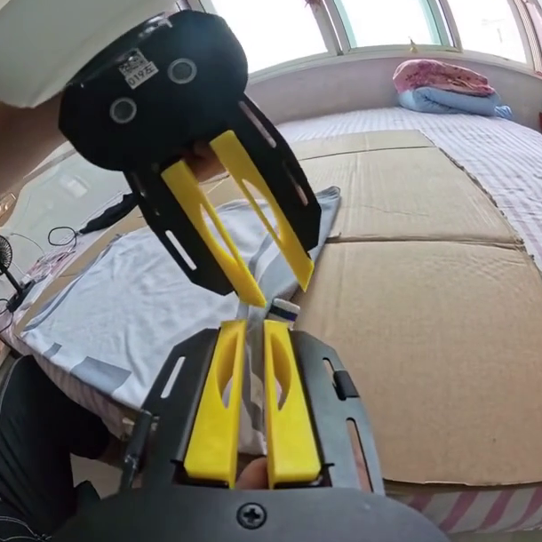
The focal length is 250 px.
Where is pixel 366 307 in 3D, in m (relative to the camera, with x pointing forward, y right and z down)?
(0.355, 0.141, 0.049)

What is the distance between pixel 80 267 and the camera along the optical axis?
3.506ft

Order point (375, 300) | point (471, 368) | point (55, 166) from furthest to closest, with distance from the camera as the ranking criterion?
point (55, 166)
point (375, 300)
point (471, 368)

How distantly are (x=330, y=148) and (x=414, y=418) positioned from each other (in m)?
1.234

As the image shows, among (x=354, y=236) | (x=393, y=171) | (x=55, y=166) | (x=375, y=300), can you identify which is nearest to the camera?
(x=375, y=300)

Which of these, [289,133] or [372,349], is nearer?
[372,349]

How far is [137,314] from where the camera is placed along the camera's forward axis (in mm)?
527

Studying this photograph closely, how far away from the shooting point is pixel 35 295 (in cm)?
110.2

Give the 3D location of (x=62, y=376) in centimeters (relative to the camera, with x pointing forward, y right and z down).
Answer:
(54.4, -63.2, 28.4)

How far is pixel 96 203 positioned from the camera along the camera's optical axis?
2213 mm

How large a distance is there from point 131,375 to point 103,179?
2754 millimetres

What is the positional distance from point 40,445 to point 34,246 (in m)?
1.864

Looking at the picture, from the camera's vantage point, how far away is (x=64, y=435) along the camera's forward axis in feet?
2.104

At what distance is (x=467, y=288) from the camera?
0.323 m

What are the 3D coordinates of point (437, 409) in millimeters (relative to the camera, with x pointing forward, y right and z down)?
(215, 189, 139)

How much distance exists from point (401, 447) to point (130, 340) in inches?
20.14

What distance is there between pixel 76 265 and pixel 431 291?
151.4 centimetres

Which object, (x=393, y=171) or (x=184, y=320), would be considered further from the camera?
(x=393, y=171)

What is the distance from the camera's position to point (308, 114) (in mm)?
2860

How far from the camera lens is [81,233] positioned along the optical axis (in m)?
1.814

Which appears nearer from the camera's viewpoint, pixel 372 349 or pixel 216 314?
pixel 372 349

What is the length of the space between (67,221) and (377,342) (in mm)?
2672

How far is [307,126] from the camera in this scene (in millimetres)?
2238
